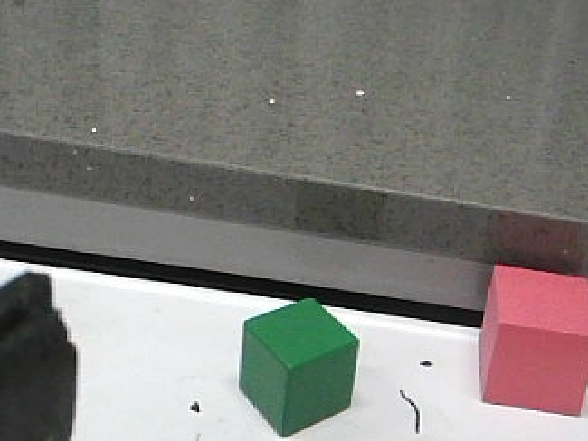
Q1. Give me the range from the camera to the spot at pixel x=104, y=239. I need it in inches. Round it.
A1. The depth is 24 inches.

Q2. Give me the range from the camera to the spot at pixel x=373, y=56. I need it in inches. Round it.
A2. The depth is 30 inches.

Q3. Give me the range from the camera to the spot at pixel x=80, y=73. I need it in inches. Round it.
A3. The depth is 27 inches.

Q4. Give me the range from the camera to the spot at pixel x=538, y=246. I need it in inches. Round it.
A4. The depth is 22 inches.

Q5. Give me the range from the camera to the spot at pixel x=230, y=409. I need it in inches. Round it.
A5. The depth is 21 inches.

